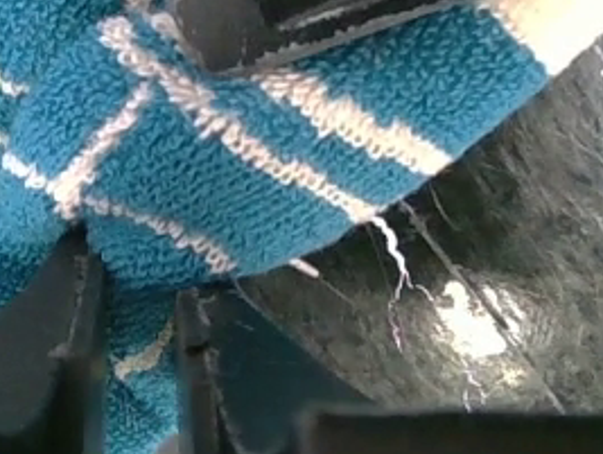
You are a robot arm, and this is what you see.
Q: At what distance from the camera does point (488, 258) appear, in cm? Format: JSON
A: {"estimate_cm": 14.6}
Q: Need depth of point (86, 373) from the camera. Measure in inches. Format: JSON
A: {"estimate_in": 3.5}
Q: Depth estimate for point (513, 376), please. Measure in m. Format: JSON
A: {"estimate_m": 0.154}
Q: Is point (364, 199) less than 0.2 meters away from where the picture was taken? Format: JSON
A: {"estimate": true}
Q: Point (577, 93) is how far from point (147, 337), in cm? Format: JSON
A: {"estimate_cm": 7.0}
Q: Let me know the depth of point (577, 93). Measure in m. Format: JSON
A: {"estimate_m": 0.132}
